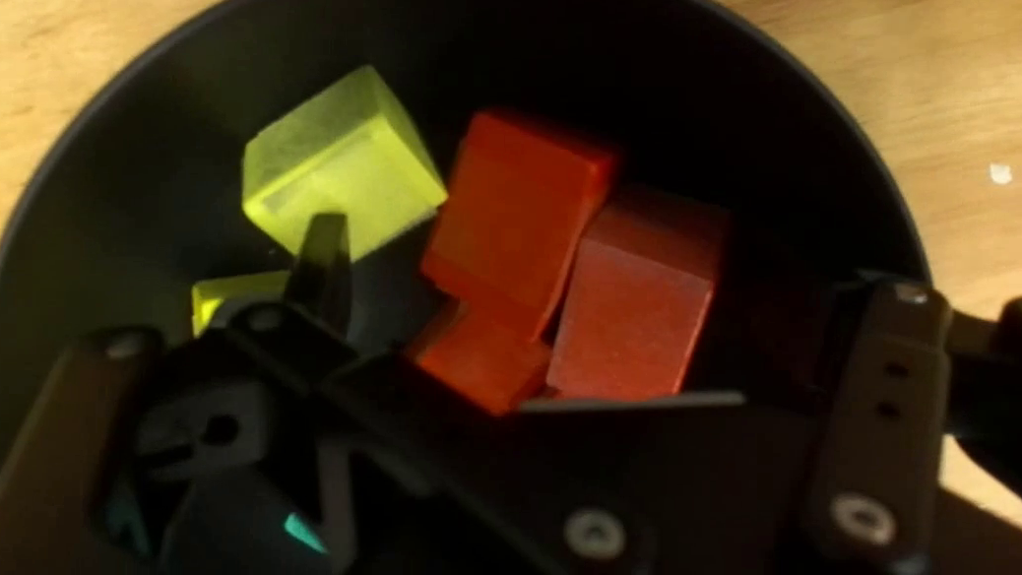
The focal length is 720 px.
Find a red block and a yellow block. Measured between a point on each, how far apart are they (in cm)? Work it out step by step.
Red block: pixel (654, 241), depth: about 15.1 cm
Yellow block: pixel (339, 159), depth: about 15.1 cm
Difference in the image plane: about 6.8 cm
Depth difference = 15.1 - 15.1 = 0.0 cm
Total distance = sqrt(difference in the image plane^2 + depth difference^2) = sqrt(6.8^2 + 0.0^2) = 6.8 cm
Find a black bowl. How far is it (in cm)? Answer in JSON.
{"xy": [541, 30], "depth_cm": 14.6}
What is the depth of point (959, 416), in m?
0.112
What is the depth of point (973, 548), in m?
0.072
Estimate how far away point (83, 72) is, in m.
0.183
